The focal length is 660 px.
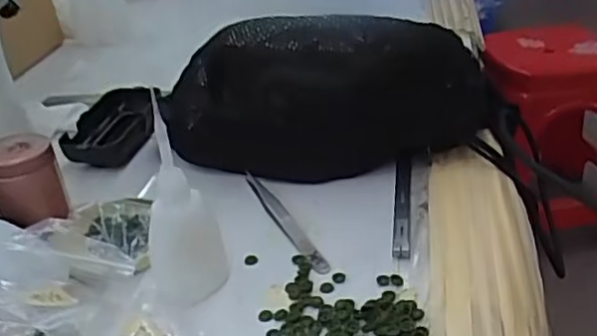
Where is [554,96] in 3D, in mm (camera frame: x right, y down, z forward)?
(577, -161, 1440)

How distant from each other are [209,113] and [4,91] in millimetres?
153

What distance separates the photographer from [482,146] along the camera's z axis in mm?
477

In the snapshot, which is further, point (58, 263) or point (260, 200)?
point (260, 200)

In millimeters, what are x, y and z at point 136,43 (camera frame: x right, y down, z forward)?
(-210, -163, 900)

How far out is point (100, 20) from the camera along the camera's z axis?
2.808 ft

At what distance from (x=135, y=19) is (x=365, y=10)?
0.473 metres

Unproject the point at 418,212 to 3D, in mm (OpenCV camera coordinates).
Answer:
(84, 31, 452)

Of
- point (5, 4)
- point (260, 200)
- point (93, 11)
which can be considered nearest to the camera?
point (260, 200)

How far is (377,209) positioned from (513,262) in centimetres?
10.1

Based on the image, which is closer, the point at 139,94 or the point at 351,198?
the point at 351,198

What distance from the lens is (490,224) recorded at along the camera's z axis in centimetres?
42.7

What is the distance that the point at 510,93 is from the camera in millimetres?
1384

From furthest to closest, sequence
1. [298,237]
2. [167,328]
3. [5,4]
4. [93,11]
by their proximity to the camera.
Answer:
[93,11] > [5,4] > [298,237] > [167,328]

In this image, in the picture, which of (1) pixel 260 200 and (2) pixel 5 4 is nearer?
(1) pixel 260 200

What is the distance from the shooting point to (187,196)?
381mm

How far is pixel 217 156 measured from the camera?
55.1 cm

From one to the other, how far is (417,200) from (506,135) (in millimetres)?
114

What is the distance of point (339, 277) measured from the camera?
39.7cm

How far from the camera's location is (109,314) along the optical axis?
1.243ft

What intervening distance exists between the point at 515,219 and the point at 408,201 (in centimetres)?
7.5

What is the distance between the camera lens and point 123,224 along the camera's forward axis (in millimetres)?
439

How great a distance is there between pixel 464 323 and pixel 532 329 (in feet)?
0.130
